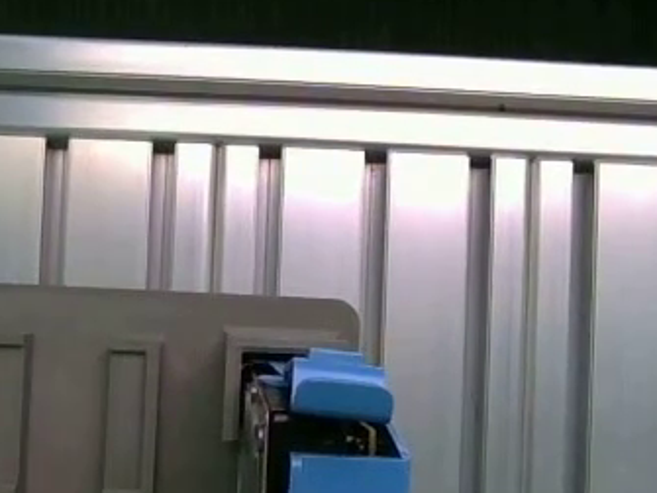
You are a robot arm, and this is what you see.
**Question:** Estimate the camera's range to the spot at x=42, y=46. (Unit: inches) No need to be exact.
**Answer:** 11

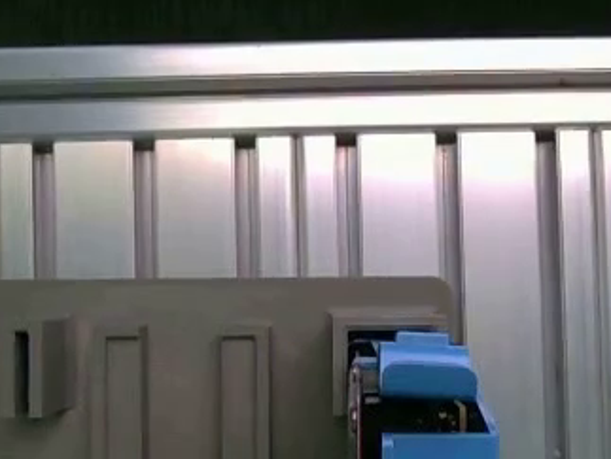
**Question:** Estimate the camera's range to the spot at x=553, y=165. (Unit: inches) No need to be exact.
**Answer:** 12

